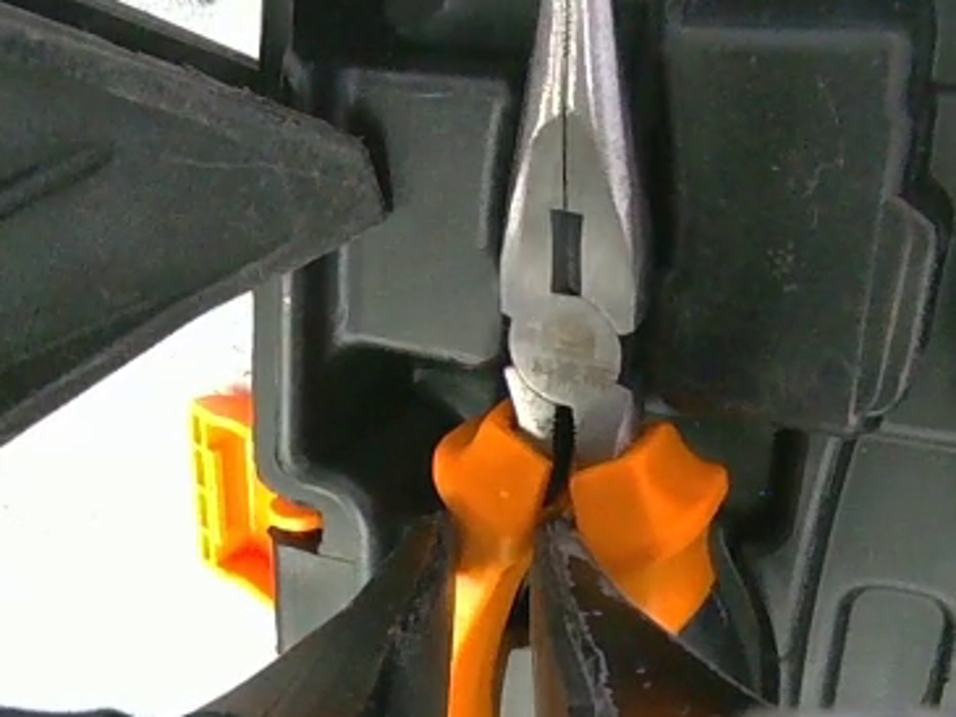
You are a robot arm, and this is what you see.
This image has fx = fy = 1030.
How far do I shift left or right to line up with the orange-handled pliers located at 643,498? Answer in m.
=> Right: 0.020 metres
